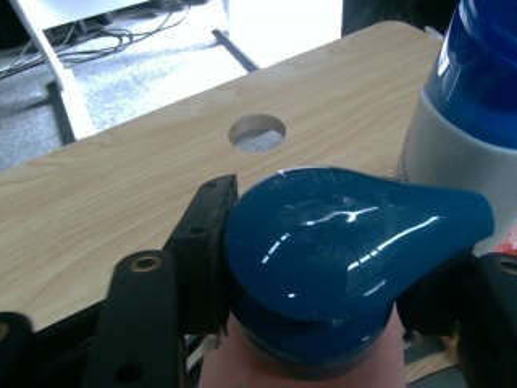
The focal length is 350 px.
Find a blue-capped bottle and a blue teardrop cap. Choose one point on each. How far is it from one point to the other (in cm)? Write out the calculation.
Blue-capped bottle: pixel (516, 101), depth ≈ 7.1 cm
Blue teardrop cap: pixel (340, 233), depth ≈ 7.0 cm
Gap across the image ≈ 4.5 cm
Depth gap = 7.1 − 7.0 = 0.1 cm
Straight-line distance = √(gap across the image² + depth gap²) = √(4.5² + 0.1²) = 4.5 cm
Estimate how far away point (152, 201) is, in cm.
26.3
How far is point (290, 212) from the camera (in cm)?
7.3
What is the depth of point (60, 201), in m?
0.268
